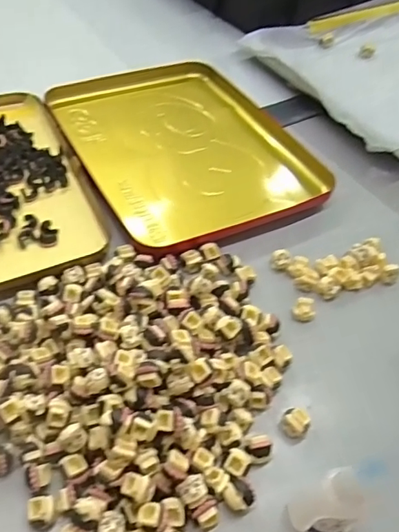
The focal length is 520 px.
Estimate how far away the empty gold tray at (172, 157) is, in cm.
50.0
